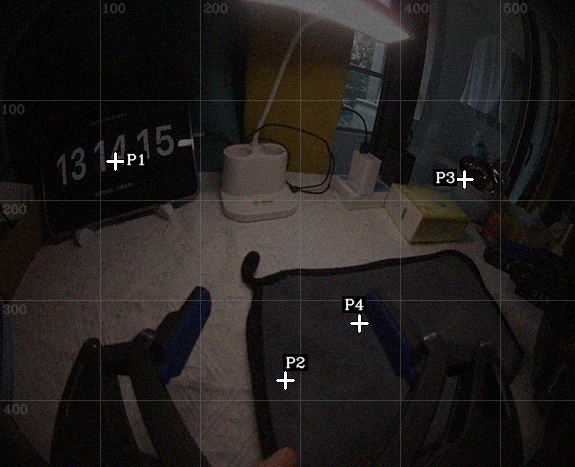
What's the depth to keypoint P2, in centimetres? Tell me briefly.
Looks like 12.9 centimetres.

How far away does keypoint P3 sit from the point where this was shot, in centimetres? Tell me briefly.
31.1 centimetres.

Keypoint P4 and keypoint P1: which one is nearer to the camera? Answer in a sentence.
Keypoint P4 sits closer.

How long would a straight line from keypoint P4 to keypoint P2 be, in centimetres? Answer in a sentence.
The distance is about 8.1 centimetres.

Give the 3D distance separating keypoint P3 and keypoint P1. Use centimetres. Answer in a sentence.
The distance is about 58.6 centimetres.

